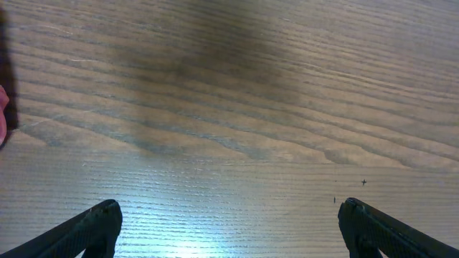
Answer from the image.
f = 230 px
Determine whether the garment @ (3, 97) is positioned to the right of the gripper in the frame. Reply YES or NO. NO
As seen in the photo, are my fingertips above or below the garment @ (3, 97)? In the photo, the fingertips are below the garment @ (3, 97).
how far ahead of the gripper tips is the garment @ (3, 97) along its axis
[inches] 3.4 inches in the pointing direction.
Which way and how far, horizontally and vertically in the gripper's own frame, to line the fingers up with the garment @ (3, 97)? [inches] The gripper should go 6.3 inches to the left and 0.8 inches up.
